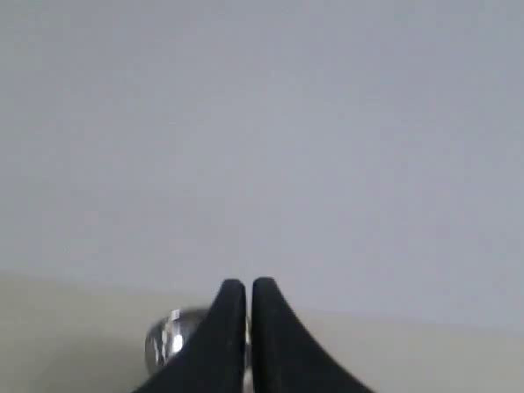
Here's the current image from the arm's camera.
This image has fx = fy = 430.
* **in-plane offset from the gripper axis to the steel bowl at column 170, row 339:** Left 9 cm, down 27 cm
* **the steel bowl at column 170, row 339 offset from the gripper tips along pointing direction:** 32 cm
